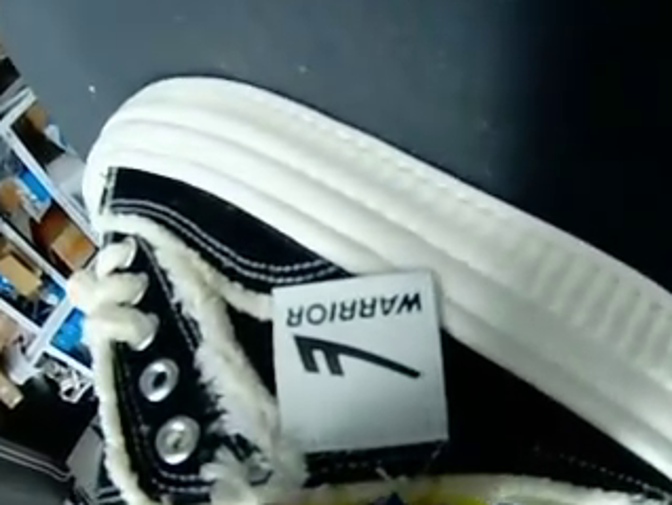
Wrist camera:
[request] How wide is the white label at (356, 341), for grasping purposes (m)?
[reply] 0.035m.
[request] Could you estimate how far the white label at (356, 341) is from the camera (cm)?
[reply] 8.9cm.
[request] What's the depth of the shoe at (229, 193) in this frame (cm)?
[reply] 10.9cm.
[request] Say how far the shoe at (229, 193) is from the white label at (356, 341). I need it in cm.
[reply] 5.4cm.
